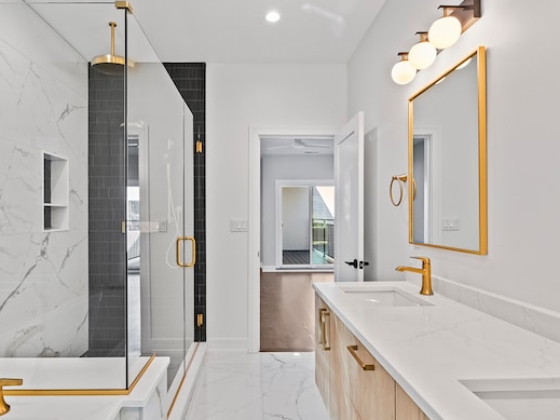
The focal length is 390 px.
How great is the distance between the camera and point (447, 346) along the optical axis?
3.78 feet

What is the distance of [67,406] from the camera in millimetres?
1336

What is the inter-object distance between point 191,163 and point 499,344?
104 inches

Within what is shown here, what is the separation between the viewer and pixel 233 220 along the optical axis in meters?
3.60

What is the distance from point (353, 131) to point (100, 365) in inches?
87.8

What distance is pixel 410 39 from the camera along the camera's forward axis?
2360 millimetres

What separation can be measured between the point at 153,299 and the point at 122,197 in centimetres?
68

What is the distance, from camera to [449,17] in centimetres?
176

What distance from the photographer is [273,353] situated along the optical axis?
350cm

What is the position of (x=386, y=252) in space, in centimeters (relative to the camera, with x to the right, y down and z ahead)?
(73, 29, 274)

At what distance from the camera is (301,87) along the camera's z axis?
12.1ft

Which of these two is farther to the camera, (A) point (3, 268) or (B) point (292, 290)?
(B) point (292, 290)

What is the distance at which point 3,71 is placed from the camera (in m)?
1.61

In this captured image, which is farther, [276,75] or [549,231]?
[276,75]

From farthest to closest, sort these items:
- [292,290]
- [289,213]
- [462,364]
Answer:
[289,213] → [292,290] → [462,364]

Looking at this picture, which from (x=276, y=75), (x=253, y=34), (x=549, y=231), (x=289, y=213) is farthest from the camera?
(x=289, y=213)

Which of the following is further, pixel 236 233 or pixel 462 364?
pixel 236 233

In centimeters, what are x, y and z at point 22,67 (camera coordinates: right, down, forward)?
(-108, -60, 161)

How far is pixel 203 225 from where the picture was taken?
358cm

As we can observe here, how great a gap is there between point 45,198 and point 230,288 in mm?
2204

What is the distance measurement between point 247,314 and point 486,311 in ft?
7.78

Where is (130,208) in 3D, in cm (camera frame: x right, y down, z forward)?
(-64, 0, 166)

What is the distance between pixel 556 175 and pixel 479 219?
42 centimetres
